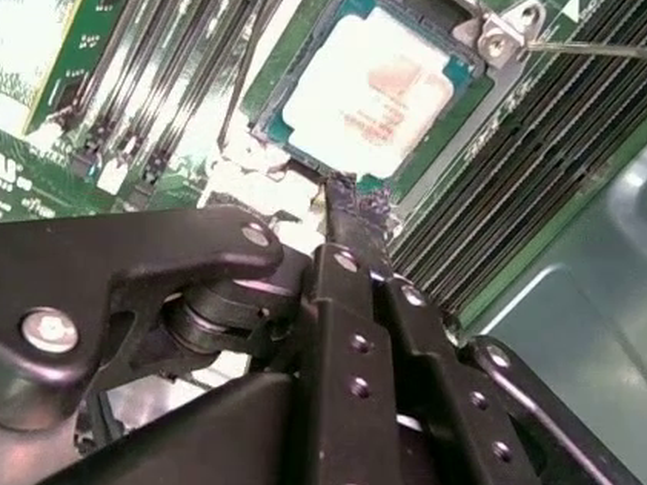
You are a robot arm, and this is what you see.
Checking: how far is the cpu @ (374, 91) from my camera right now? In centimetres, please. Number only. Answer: 19.1
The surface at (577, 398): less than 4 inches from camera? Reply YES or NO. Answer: NO
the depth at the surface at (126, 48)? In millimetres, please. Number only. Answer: 185
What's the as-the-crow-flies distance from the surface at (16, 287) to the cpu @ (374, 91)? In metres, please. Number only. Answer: 0.141
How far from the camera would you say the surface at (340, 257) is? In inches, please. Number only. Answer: 4.9
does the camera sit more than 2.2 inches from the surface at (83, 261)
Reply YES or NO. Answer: YES
